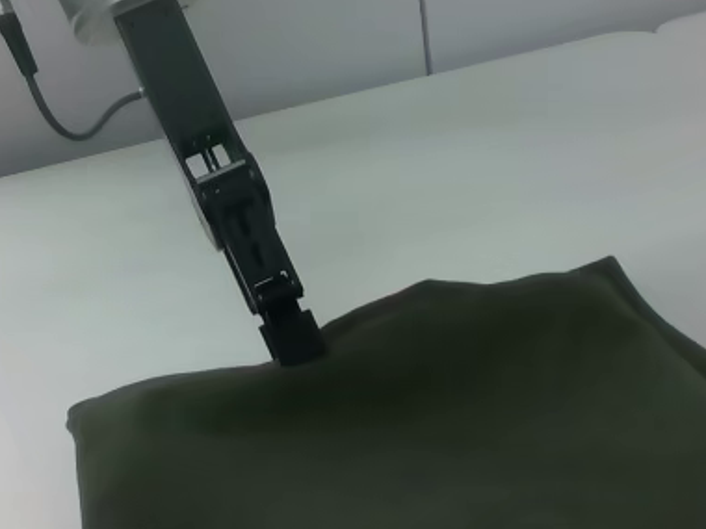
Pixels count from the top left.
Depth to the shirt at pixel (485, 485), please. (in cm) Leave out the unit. 38.6
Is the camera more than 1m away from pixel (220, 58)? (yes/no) No
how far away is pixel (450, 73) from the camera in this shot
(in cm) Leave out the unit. 82.5
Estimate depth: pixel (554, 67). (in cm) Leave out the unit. 79.8
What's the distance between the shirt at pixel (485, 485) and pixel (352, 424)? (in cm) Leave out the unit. 6.3
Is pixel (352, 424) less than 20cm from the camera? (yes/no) No
